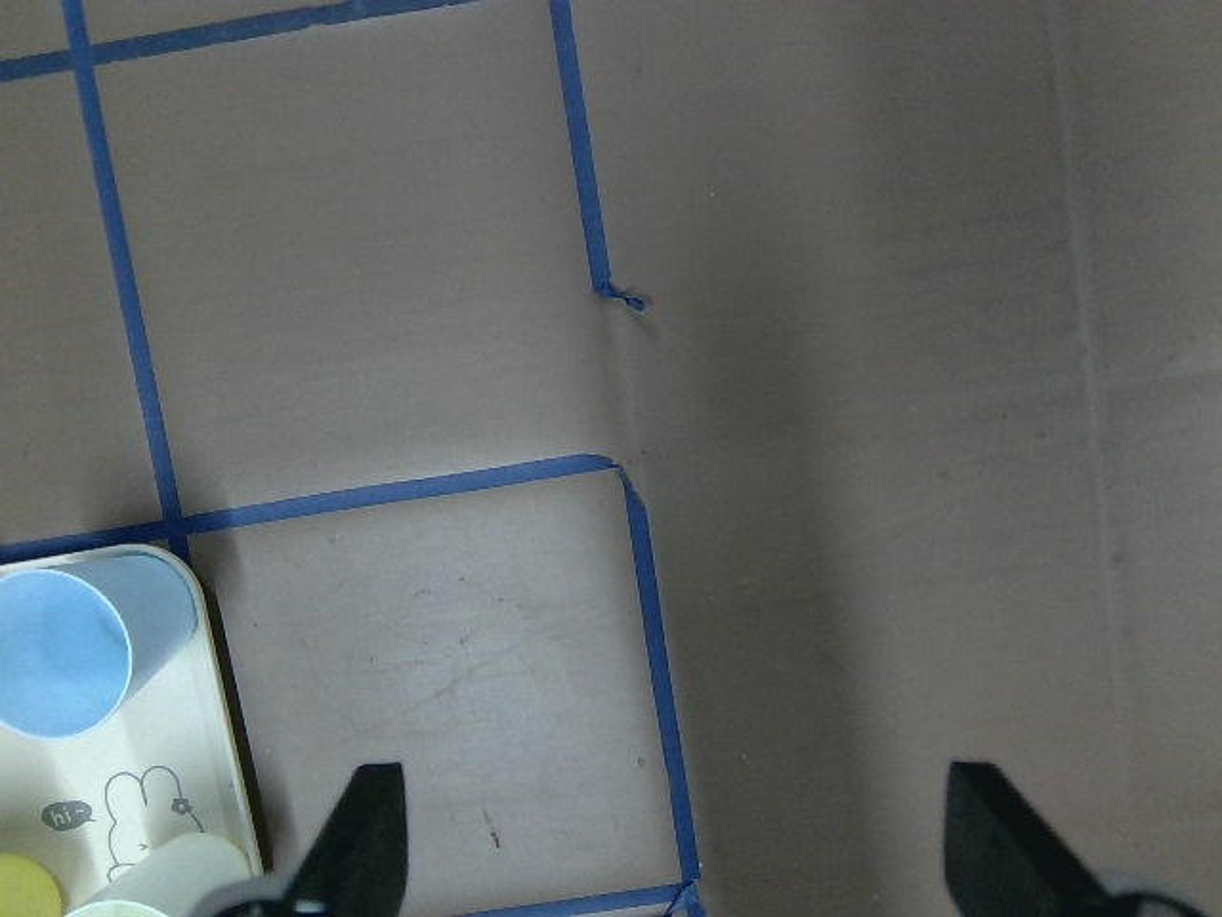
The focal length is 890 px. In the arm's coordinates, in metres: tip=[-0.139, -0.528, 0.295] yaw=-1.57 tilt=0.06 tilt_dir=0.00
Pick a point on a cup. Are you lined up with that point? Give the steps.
Cup: at (90, 629)
Spot straight below the gripper: (644, 544)
Error right in the picture ~ -0.288 m
Error up in the picture ~ -0.039 m
Picture right, in the arm's axes = (cos(yaw), sin(yaw)) = (cos(-1.57), sin(-1.57)) = (0.001, -1.000)
Picture up, in the arm's axes = (-sin(yaw), cos(yaw)) = (1.000, 0.001)
Move = error right * picture right + error up * picture up = -0.288 * (0.001, -1.000) + (-0.039) * (1.000, 0.001) = (-0.039, 0.288) m
Target = tip + move = (-0.139, -0.528) + (-0.039, 0.288) = (-0.178, -0.240) m
Distance to move = sqrt((-0.039)**2 + 0.288**2) = 0.291 m
Lined up (within 0.02 m)? 0.291 >= 0.02, so no
